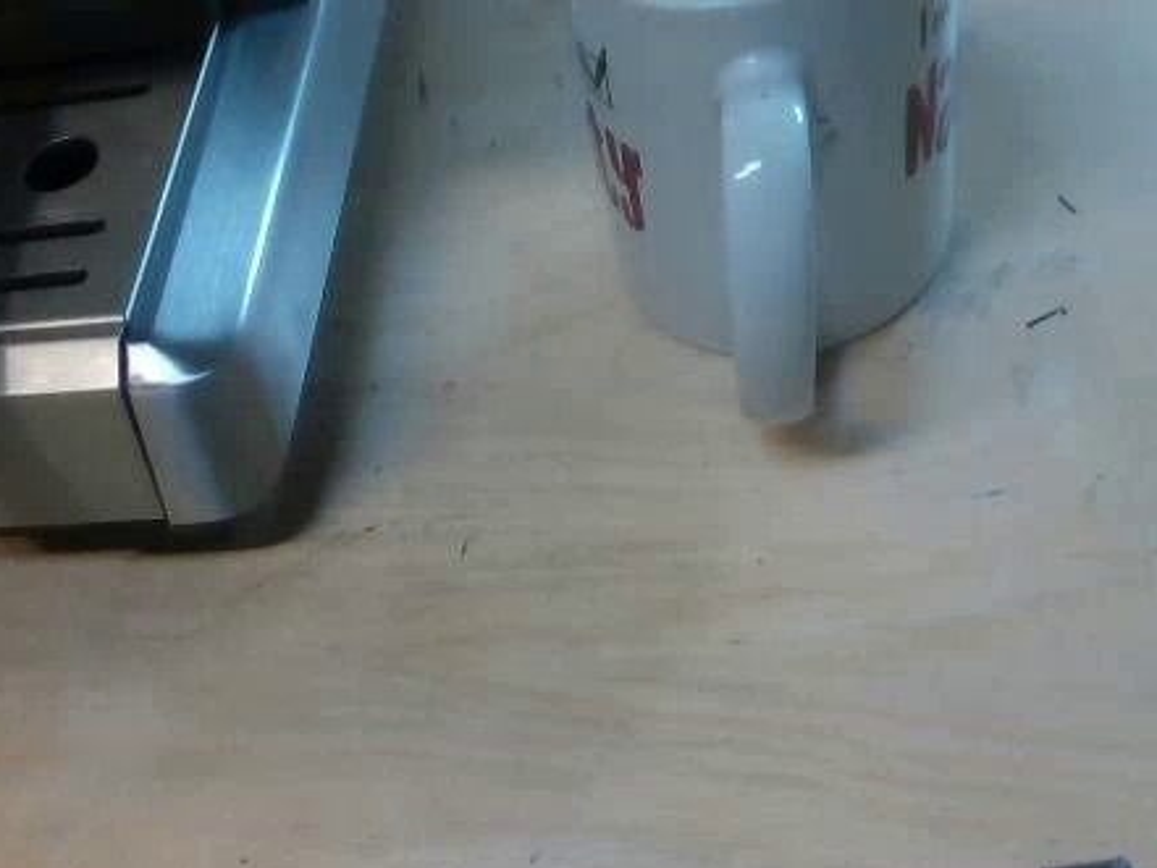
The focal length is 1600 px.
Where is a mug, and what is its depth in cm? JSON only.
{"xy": [777, 158], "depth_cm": 29.6}
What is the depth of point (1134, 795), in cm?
29.6
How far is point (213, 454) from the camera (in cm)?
34.9
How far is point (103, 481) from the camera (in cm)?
35.7
